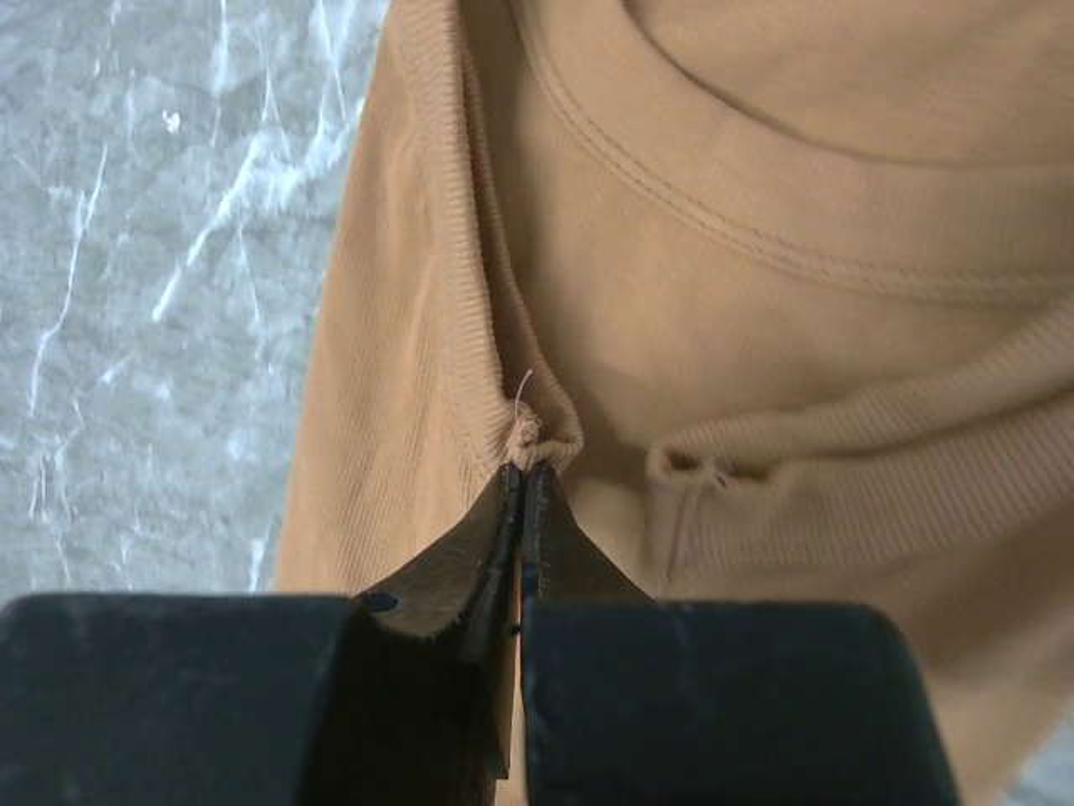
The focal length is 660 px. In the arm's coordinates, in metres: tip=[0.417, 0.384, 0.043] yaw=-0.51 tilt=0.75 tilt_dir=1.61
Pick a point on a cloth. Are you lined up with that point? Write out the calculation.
Cloth: at (762, 234)
Spot straight below the gripper: (559, 459)
Offset right in the picture ≈ 0.044 m
Offset up in the picture ≈ 0.054 m
Picture right, in the arm's axes = (cos(yaw), sin(yaw)) = (cos(-0.51), sin(-0.51)) = (0.873, -0.488)
Picture up, in the arm's axes = (-sin(yaw), cos(yaw)) = (0.488, 0.873)
Move = offset right · picture right + offset up · picture up = 0.044 · (0.873, -0.488) + 0.054 · (0.488, 0.873) = (0.065, 0.026) m
Goal = tip + move = (0.417, 0.384) + (0.065, 0.026) = (0.482, 0.410) m
Distance to move = √(0.065² + 0.026²) = 0.070 m
Lined up (within 0.02 m)? 0.070 ≥ 0.02, so no
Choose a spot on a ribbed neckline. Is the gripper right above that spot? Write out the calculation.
Ribbed neckline: at (952, 234)
Spot straight below the gripper: (559, 459)
Offset right in the picture ≈ 0.078 m
Offset up in the picture ≈ 0.055 m
Picture right, in the arm's axes = (cos(yaw), sin(yaw)) = (cos(-0.51), sin(-0.51)) = (0.873, -0.488)
Picture up, in the arm's axes = (-sin(yaw), cos(yaw)) = (0.488, 0.873)
Move = offset right · picture right + offset up · picture up = 0.078 · (0.873, -0.488) + 0.055 · (0.488, 0.873) = (0.095, 0.010) m
Goal = tip + move = (0.417, 0.384) + (0.095, 0.010) = (0.512, 0.394) m
Distance to move = √(0.095² + 0.010²) = 0.096 m
Lined up (within 0.02 m)? 0.096 ≥ 0.02, so no
